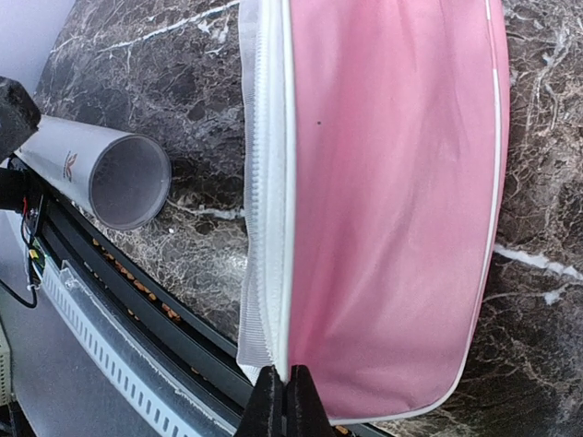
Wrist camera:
Depth estimate for the spot at column 65, row 373, please. In mm, please. Return JSON.
Answer:
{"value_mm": 284}
Which is at less depth: the spot at column 460, row 234 or the spot at column 81, row 141? Return JSON.
Answer:
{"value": "spot at column 460, row 234"}
How far off is the spot at column 500, row 237 from whoever took this picture, in mm? Return JSON.
Answer:
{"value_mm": 127}
How far is the spot at column 484, row 257 from where the picture was taken, in mm? Return JSON.
Answer:
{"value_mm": 119}
In this picture, how far from the camera is the spot at column 117, row 364, in mm? Return JSON.
Answer:
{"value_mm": 234}
